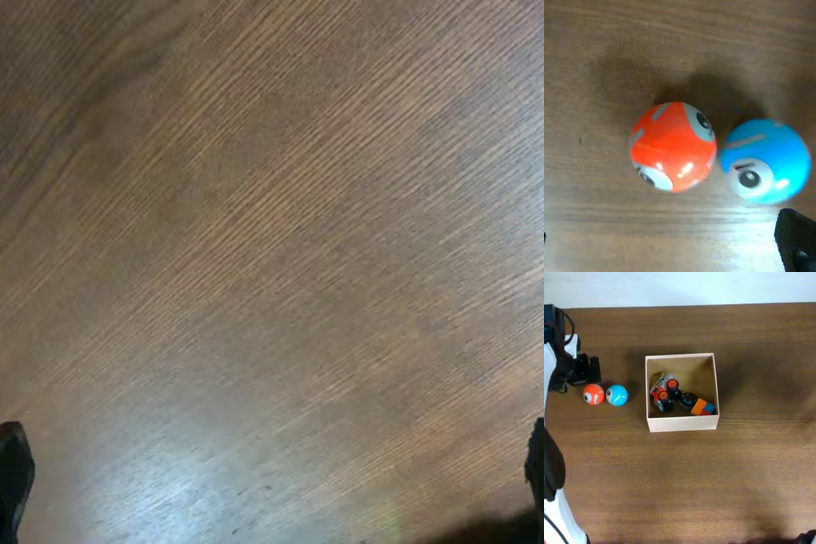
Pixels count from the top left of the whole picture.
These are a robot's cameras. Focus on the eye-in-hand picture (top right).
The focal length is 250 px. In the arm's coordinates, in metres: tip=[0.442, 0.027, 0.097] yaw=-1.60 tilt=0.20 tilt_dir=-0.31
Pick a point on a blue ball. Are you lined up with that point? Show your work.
Blue ball: at (766, 160)
Going straight down, the gripper lands at: (655, 169)
Gap right in the picture ≈ 0.068 m
Gap up in the picture ≈ 0.005 m
Picture right, in the arm's axes = (cos(yaw), sin(yaw)) = (cos(-1.60), sin(-1.60)) = (-0.029, -1.000)
Picture up, in the arm's axes = (-sin(yaw), cos(yaw)) = (1.000, -0.029)
Move = gap right × picture right + gap up × picture up = 0.068 × (-0.029, -1.000) + 0.005 × (1.000, -0.029) = (0.003, -0.068) m
New position = tip + move = (0.442, 0.027) + (0.003, -0.068) = (0.445, -0.041) m
Distance to move = √(0.003² + (-0.068)²) = 0.068 m
Lined up (within 0.02 m)? 0.068 ≥ 0.02, so no
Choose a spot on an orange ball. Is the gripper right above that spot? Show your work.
Orange ball: at (672, 147)
Going straight down, the gripper lands at: (655, 169)
Gap right in the picture ≈ 0.010 m
Gap up in the picture ≈ 0.014 m
Picture right, in the arm's axes = (cos(yaw), sin(yaw)) = (cos(-1.60), sin(-1.60)) = (-0.029, -1.000)
Picture up, in the arm's axes = (-sin(yaw), cos(yaw)) = (1.000, -0.029)
Move = gap right × picture right + gap up × picture up = 0.010 × (-0.029, -1.000) + 0.014 × (1.000, -0.029) = (0.014, -0.010) m
New position = tip + move = (0.442, 0.027) + (0.014, -0.010) = (0.456, 0.017) m
Distance to move = √(0.014² + (-0.010)²) = 0.017 m
Lined up (within 0.02 m)? 0.017 < 0.02, so yes
